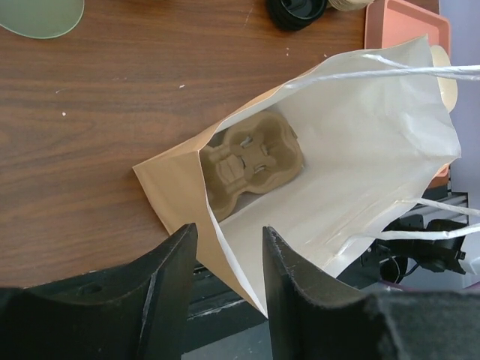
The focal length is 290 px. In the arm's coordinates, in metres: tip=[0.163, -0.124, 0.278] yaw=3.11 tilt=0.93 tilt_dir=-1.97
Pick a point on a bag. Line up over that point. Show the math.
Bag: pixel (367, 115)
Where the gripper would land: (149, 201)
Gap right in the image: about 0.186 m
Gap up in the image: about 0.094 m
Image right, in the arm's axes = (cos(yaw), sin(yaw)) = (cos(3.11), sin(3.11)) = (-1.000, 0.032)
Image up, in the arm's axes = (-sin(yaw), cos(yaw)) = (-0.032, -1.000)
Move = gap right * image right + gap up * image up = 0.186 * (-1.000, 0.032) + 0.094 * (-0.032, -1.000) = (-0.189, -0.088) m
Target = tip + move = (0.163, -0.124) + (-0.189, -0.088) = (-0.026, -0.212) m
Length of the move = sqrt((-0.189)^2 + (-0.088)^2) = 0.208 m
Lined up to begin with (within 0.02 m)? 0.208 >= 0.02, so no
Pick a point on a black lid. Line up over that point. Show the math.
Black lid: pixel (292, 15)
Where the gripper would land: (149, 201)
Gap right in the image: about 0.198 m
Gap up in the image: about 0.275 m
Image right, in the arm's axes = (cos(yaw), sin(yaw)) = (cos(3.11), sin(3.11)) = (-1.000, 0.032)
Image up, in the arm's axes = (-sin(yaw), cos(yaw)) = (-0.032, -1.000)
Move = gap right * image right + gap up * image up = 0.198 * (-1.000, 0.032) + 0.275 * (-0.032, -1.000) = (-0.207, -0.269) m
Target = tip + move = (0.163, -0.124) + (-0.207, -0.269) = (-0.044, -0.393) m
Length of the move = sqrt((-0.207)^2 + (-0.269)^2) = 0.339 m
Lined up to begin with (within 0.02 m)? 0.339 >= 0.02, so no
